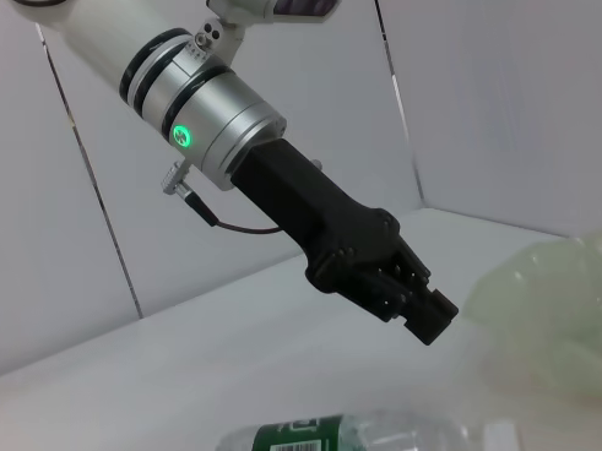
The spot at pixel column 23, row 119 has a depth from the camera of 0.820 m.
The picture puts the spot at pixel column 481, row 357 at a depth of 0.595 m.
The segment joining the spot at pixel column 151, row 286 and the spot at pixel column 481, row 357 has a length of 0.451 m.
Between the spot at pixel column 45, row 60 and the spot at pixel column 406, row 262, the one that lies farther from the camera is the spot at pixel column 45, row 60.
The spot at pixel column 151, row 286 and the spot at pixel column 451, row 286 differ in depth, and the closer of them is the spot at pixel column 451, row 286.
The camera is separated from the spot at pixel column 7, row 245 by 0.834 m.
